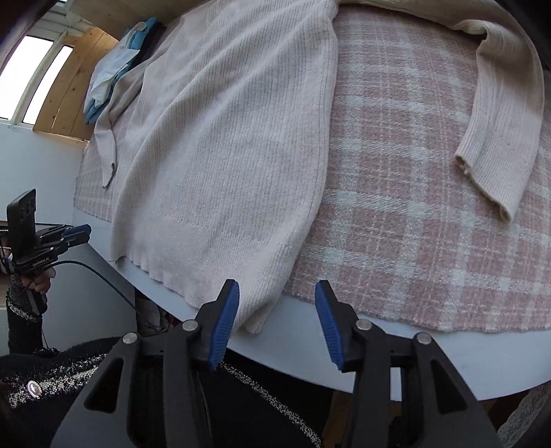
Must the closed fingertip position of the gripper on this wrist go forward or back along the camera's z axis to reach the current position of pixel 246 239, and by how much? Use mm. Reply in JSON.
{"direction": "forward", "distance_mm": 35}

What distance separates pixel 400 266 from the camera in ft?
0.381

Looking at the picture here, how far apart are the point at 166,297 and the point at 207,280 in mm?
80

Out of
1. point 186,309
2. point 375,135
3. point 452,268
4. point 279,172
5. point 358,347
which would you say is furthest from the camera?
point 186,309

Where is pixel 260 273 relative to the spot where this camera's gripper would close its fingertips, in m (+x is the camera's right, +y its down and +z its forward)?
(-0.012, -0.006, 0.018)

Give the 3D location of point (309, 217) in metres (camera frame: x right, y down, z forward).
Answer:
(0.023, -0.008, 0.143)

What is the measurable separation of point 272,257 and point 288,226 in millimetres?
24

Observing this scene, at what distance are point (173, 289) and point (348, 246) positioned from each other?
185 mm

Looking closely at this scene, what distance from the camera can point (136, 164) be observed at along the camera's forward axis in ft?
0.763

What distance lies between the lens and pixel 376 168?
0.124 metres

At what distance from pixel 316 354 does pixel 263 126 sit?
0.186 meters

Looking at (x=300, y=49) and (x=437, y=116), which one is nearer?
(x=437, y=116)

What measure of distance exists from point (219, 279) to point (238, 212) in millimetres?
61

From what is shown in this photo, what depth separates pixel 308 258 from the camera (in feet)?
0.469

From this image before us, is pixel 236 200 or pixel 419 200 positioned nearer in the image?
pixel 419 200

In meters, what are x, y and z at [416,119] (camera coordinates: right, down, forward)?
(0.099, -0.078, 0.110)

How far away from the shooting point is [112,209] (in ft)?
0.968

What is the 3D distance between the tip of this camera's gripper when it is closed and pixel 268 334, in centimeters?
5.4

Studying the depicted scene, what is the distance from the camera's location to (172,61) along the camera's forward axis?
9.90 inches

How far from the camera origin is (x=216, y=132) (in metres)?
0.184

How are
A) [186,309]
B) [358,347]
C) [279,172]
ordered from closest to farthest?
[358,347], [279,172], [186,309]

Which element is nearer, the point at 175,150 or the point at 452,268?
the point at 452,268

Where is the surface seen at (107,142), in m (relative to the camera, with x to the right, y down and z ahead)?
(-0.398, -0.206, 0.347)

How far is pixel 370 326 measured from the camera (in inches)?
2.84

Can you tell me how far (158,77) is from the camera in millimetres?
264

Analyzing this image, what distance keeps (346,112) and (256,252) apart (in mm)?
127

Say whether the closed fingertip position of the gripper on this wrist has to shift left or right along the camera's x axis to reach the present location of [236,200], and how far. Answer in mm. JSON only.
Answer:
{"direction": "left", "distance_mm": 33}
